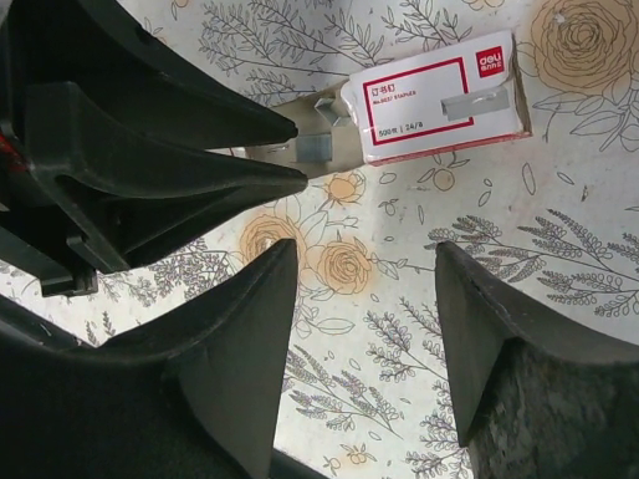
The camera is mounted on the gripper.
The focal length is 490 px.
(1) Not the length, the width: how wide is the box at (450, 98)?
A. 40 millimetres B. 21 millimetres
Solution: A
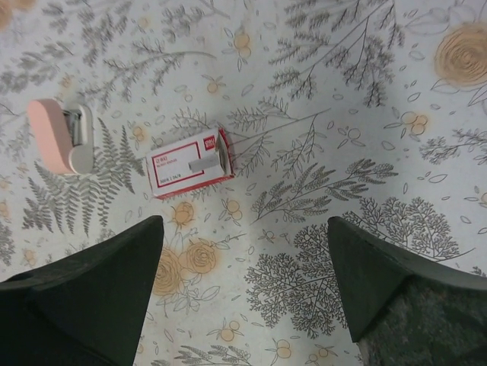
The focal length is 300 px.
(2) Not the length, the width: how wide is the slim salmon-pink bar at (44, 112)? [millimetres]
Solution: 25 millimetres
